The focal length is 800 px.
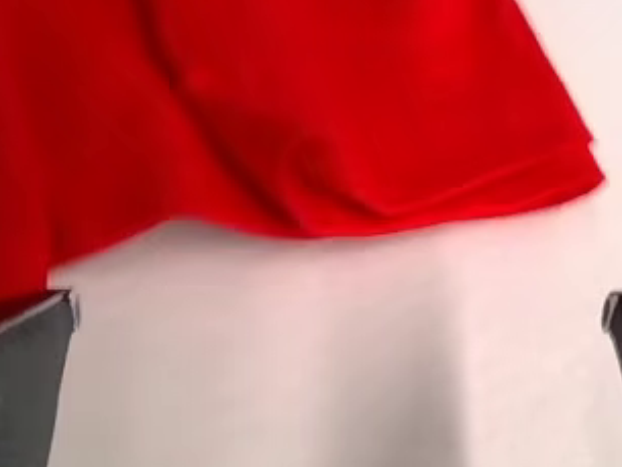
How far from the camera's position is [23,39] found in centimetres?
13.7

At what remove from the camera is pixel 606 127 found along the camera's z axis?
0.170 m

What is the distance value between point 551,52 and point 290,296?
0.091 metres

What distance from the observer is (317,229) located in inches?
5.20

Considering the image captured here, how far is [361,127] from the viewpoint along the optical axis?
146 millimetres

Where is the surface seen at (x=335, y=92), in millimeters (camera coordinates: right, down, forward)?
(4, -26, 148)

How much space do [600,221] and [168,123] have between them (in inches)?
3.30

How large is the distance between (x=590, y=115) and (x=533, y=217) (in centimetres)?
3.4

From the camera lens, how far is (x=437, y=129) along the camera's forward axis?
0.152 metres

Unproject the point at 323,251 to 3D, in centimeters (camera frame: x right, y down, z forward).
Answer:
(0.2, 0.3, 13.3)

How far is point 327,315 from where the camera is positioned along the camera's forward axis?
12.7 centimetres

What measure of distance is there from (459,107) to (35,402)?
0.103 meters

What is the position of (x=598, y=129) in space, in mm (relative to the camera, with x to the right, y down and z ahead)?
(60, -22, 169)

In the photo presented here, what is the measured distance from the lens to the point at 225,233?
0.129 m

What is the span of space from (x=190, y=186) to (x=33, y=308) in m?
0.049

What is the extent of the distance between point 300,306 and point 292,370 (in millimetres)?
11

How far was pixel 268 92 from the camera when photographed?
14.1 cm

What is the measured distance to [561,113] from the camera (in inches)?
6.34
